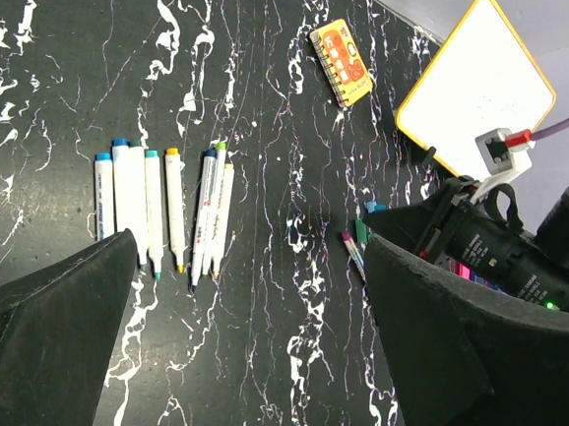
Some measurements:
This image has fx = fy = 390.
Operator: From the jaws, how far left or right is the white marker barrel @ (153, 160) in cm?
Robot: 8.5 centimeters to the left.
Operator: How far in front of the end effector tip, along its axis, is the pen @ (210, 155) in cm?
Robot: 18.5 centimeters.
Operator: If the end effector travels 30 centimeters straight along where it's pointed, does it stop short of the white marker barrel @ (153, 160)?
Robot: No.
